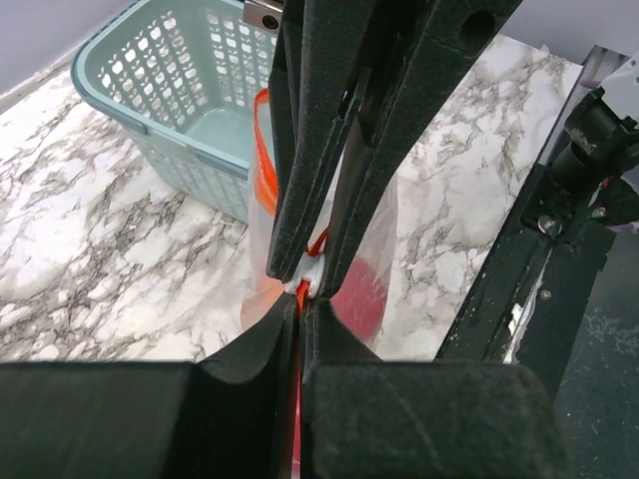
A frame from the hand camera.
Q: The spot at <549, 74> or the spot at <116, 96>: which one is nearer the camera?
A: That's the spot at <116, 96>.
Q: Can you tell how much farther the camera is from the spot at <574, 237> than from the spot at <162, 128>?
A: by 0.144m
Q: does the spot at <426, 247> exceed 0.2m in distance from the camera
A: Yep
